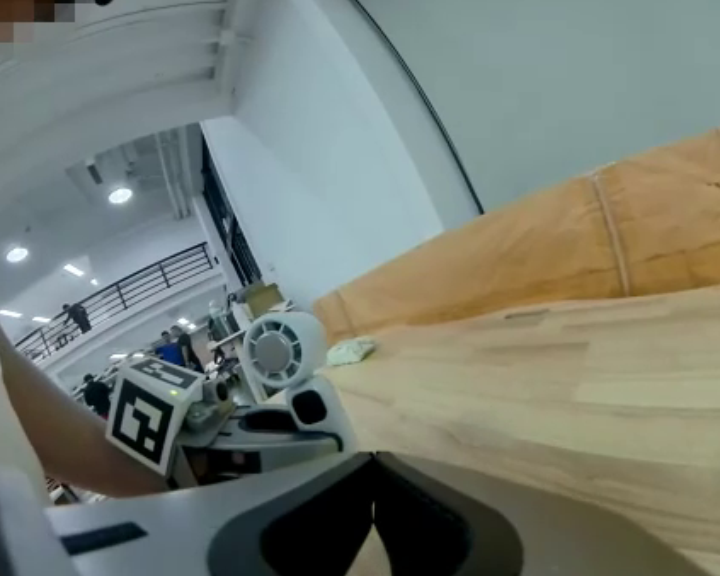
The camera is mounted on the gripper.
* **the spot at pixel column 417, row 215 z-depth:** 0.860 metres
* **farther object (the spot at pixel column 240, row 319 | the spot at pixel column 446, row 271):** the spot at pixel column 240, row 319
* **the spot at pixel column 411, row 256 or the spot at pixel column 159, row 232 farther away:** the spot at pixel column 159, row 232
* **range to the spot at pixel column 295, row 236:** 1.749 metres
* **distance from camera to the spot at pixel column 342, row 449:** 0.187 metres
* **straight-line distance the spot at pixel column 295, row 236 to the spot at pixel column 411, row 256:** 1.082 metres
